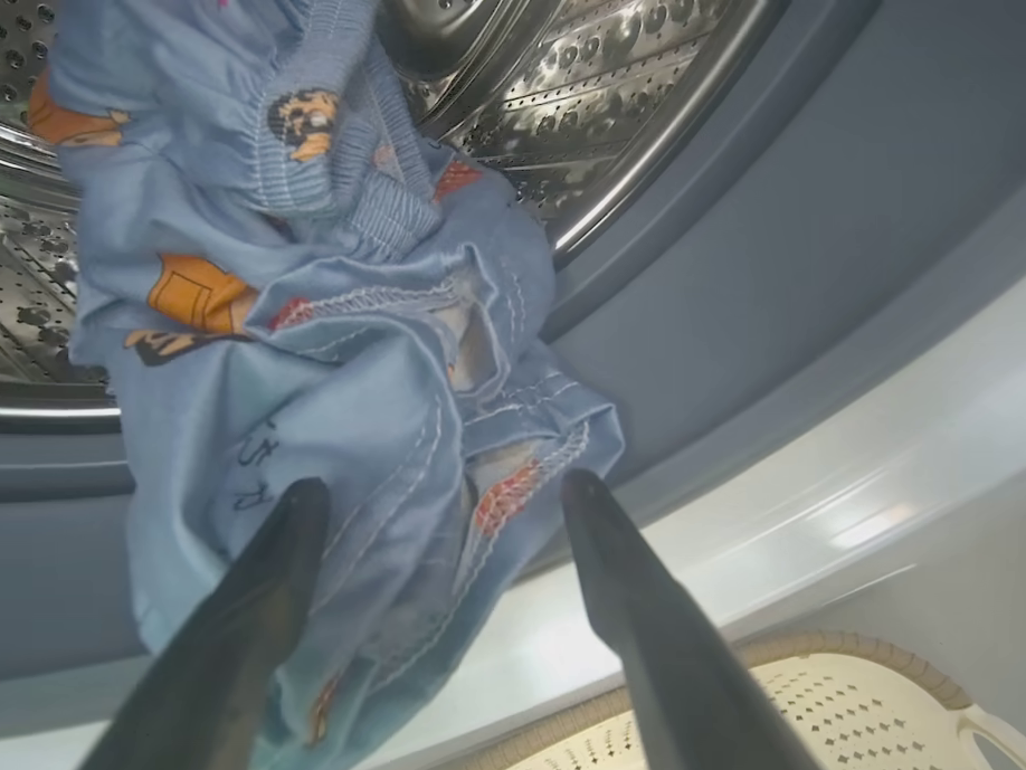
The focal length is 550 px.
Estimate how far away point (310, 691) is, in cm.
10.0
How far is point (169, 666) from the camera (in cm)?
6.6
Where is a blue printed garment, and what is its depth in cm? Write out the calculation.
Position in the image: (314, 260)
Edges: (122, 418), (544, 314)
Apparent span = √((544 − 122)² + (418 − 314)²) = 435 px
Physical span ≈ 10.4 cm
Distance = focal length × physical span / apparent span = 550 × 10.4 / 435 = 13.1 cm
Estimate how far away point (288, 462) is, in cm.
10.4
